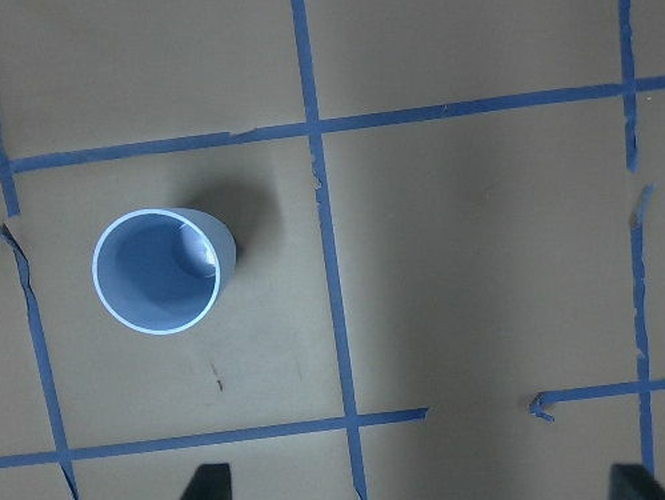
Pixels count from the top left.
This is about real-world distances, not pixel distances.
line length the point at (355,443) to the point at (188,139)	27.6 cm
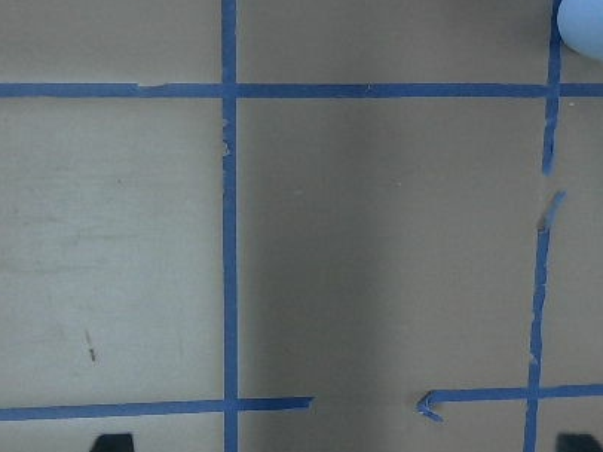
line length the point at (183,223) to the point at (125,292)	6.6 cm
